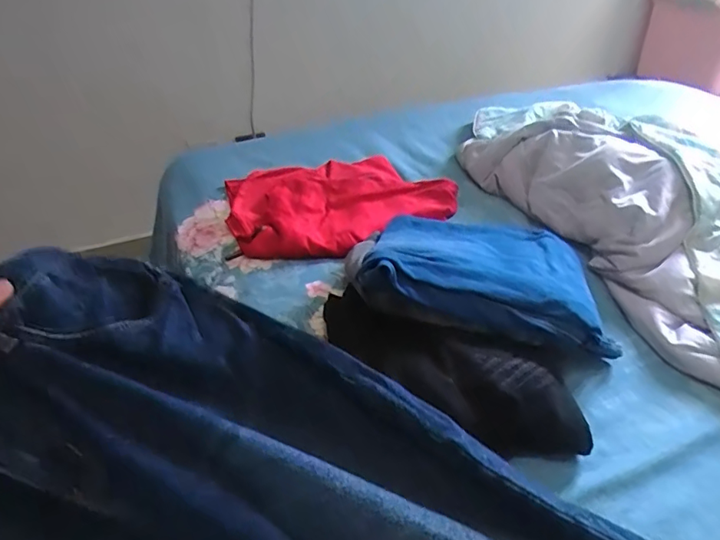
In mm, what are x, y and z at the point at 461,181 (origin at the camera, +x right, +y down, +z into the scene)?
(180, -157, 901)

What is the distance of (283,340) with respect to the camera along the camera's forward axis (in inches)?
17.35

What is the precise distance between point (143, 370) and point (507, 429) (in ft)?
1.053

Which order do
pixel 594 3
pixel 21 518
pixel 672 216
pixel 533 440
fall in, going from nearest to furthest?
pixel 21 518 < pixel 533 440 < pixel 672 216 < pixel 594 3

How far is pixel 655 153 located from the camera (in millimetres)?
767

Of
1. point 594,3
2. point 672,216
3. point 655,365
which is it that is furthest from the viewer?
point 594,3

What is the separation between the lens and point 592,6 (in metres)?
1.705

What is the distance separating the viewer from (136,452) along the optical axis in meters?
0.366

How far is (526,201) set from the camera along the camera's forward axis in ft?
2.727

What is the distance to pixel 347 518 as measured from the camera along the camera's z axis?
36.0 centimetres

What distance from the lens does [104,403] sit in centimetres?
37.7

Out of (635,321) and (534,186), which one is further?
(534,186)

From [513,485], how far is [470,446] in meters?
0.041

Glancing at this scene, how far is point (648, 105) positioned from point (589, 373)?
1.081 m

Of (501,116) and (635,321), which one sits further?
(501,116)

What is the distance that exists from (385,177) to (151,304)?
48.7 cm

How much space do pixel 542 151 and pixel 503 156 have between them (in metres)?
0.067

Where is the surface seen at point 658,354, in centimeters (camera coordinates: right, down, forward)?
(34.3, 9.8, 58.7)

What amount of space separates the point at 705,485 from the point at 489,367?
216mm

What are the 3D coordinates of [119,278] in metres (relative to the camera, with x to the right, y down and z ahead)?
(-0.220, 0.007, 0.467)

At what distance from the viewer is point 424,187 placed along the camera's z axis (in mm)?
864

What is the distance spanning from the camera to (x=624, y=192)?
722 mm
